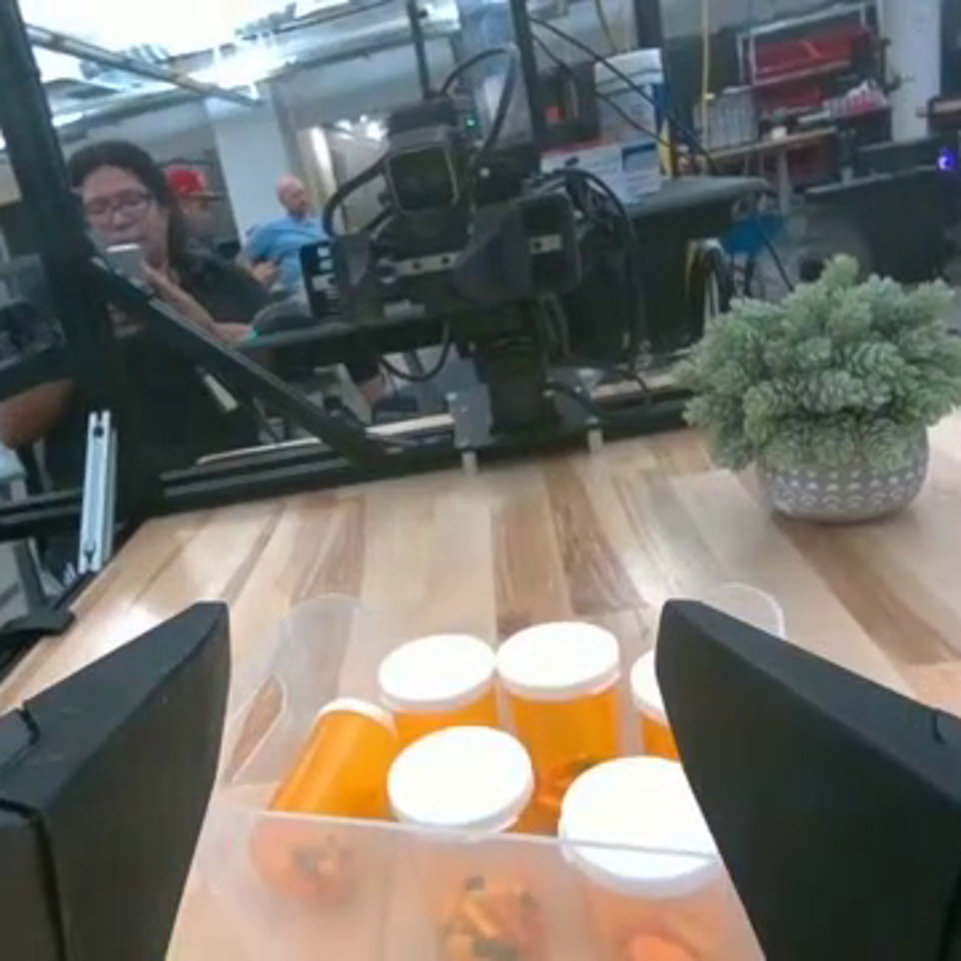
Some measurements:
- end-effector offset to the white bottle cap at (559, 658) (cm): right 6.2, down 11.6 and forward 18.1
